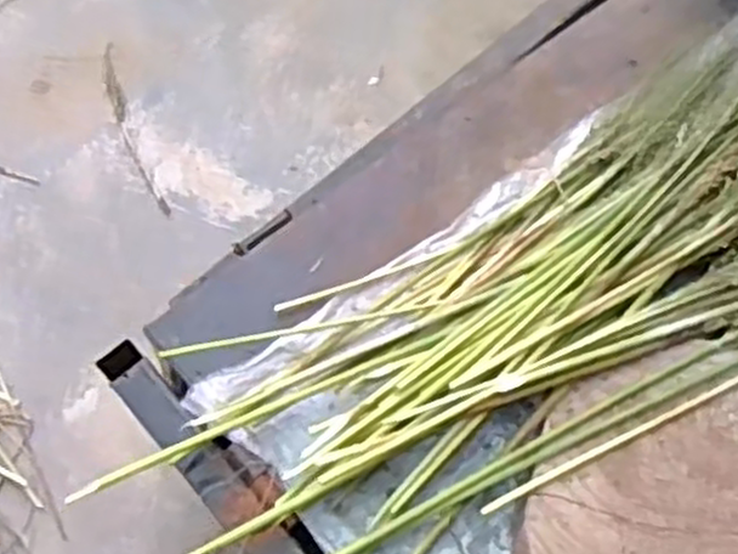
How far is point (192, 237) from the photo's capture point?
5.313 feet

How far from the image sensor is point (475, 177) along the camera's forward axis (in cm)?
101.1

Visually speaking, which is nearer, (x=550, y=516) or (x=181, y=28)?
(x=550, y=516)

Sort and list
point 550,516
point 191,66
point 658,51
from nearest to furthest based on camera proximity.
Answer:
point 550,516 → point 658,51 → point 191,66

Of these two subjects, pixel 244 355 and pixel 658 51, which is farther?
pixel 658 51

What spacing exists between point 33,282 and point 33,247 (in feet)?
0.22

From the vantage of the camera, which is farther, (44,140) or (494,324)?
(44,140)

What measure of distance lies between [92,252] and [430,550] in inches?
38.49

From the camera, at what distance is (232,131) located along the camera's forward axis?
1698mm

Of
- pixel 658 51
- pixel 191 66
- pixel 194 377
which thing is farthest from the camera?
pixel 191 66

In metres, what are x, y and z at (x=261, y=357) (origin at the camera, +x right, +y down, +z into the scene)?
(-0.105, 0.079, 0.899)

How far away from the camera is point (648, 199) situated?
0.92 metres

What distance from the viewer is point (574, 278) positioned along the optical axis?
2.869ft

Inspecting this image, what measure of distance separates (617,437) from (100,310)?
1.00 m

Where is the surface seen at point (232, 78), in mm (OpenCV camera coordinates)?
(-269, -394, 1763)

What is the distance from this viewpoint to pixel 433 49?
1.82m

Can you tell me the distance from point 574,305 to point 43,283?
1016 mm

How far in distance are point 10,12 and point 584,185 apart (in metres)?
1.38

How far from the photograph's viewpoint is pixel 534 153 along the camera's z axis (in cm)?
103.2

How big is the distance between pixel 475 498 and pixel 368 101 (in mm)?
1077

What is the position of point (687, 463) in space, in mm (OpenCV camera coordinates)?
(299, 174, 825)

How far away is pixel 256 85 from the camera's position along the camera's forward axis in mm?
1753

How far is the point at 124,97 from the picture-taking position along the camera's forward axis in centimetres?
172.9
